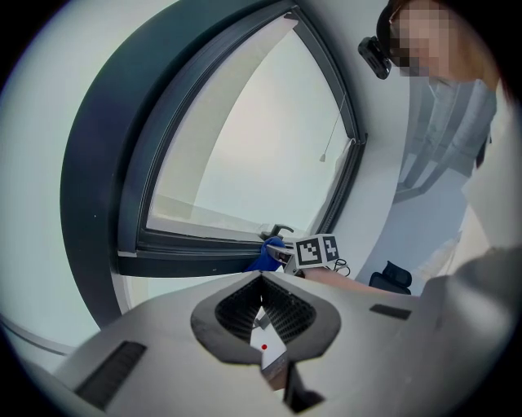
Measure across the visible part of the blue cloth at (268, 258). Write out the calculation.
Real span ≈ 6.6 cm
Endpoints: (260, 253), (278, 266)
Span in the image = √((278 − 260)² + (266 − 253)²) = 22 px
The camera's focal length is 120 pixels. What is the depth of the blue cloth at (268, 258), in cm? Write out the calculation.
Distance from the camera = focal length × real span / span in the image = 120 × 6.6 / 22 = 36.0 cm
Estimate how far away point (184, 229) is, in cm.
23.7
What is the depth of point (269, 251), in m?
0.34
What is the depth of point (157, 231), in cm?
18.5
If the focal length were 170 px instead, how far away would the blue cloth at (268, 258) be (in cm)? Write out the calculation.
Distance from the camera = focal length × real span / span in the image = 170 × 6.6 / 22 = 51.0 cm
